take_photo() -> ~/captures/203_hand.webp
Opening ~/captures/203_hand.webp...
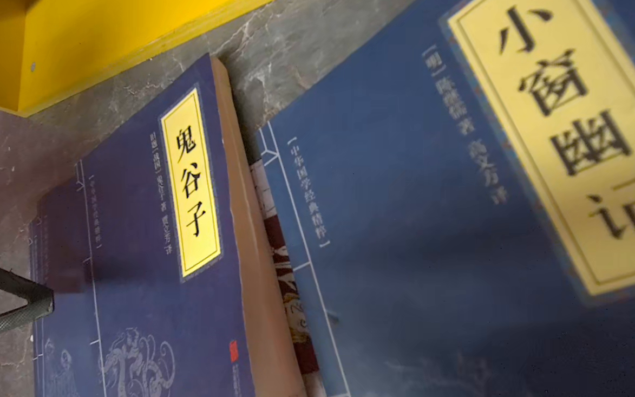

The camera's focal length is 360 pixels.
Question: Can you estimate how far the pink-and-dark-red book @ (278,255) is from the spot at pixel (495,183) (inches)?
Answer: 3.7

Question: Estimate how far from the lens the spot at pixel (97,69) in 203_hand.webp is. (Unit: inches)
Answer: 10.8

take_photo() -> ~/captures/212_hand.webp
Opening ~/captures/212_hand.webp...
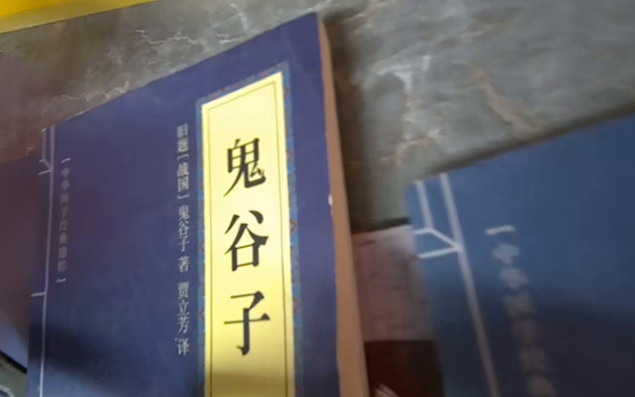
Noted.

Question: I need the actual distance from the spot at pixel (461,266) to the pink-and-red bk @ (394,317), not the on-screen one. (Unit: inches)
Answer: 0.9

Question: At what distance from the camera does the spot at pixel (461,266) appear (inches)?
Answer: 3.5

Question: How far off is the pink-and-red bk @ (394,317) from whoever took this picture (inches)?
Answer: 4.0

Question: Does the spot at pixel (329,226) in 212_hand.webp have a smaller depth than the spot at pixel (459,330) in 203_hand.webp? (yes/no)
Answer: yes

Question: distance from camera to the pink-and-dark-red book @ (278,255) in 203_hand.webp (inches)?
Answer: 6.8

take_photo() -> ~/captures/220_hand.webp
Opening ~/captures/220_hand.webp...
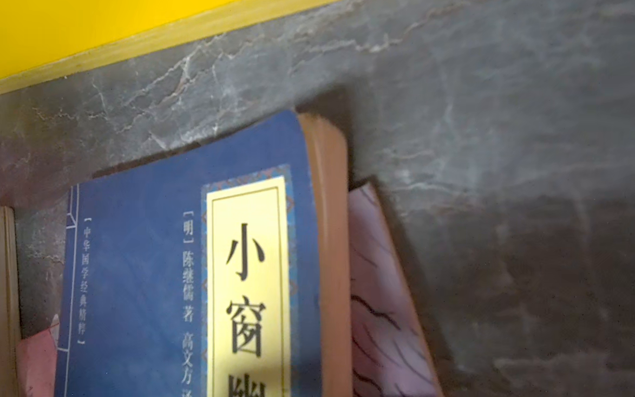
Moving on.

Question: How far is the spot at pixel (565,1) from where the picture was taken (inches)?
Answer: 3.8

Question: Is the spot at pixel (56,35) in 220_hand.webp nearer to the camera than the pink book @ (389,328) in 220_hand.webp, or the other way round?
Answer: pink book @ (389,328) in 220_hand.webp

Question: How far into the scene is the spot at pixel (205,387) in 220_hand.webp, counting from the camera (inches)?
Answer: 3.8

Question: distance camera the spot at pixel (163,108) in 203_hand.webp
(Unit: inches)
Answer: 8.2

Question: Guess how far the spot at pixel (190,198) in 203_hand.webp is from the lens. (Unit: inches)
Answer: 7.2

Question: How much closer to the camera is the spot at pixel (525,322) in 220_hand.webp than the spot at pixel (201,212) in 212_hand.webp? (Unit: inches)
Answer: 0.9

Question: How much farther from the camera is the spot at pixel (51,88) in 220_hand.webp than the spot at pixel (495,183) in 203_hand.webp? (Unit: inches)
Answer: 2.5

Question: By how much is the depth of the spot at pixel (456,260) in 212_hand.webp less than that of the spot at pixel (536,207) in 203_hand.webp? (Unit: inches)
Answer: 1.0

